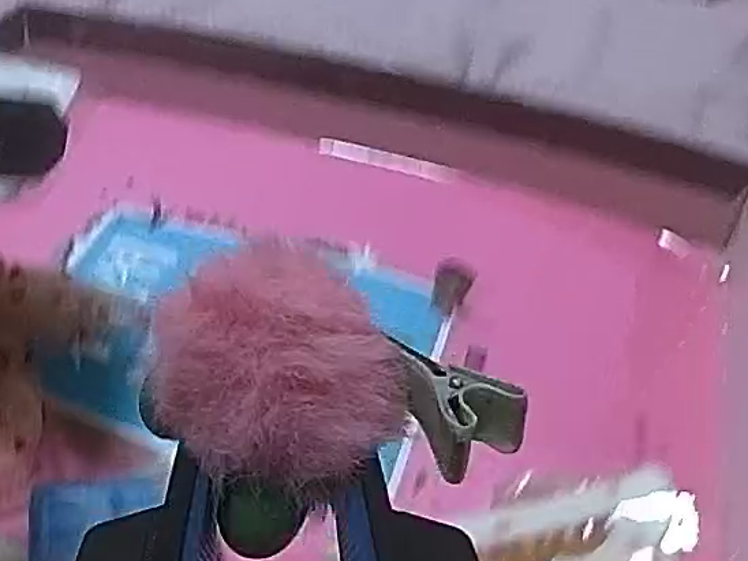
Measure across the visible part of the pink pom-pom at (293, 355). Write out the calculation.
Actual size ≈ 3.2 cm
Endpoints: (187, 445), (362, 297)
Size in pixels = sqrt((362 - 187)^2 + (445 - 297)^2) = 229 px
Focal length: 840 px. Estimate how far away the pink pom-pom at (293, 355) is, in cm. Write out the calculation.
Depth = focal length * actual size / size in pixels = 840 * 3.2 / 229 = 11.7 cm
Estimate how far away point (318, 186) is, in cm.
30.1
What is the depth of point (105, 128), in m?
0.328
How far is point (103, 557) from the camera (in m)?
0.090
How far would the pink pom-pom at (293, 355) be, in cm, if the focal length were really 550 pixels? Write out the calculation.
Depth = focal length * actual size / size in pixels = 550 * 3.2 / 229 = 7.7 cm
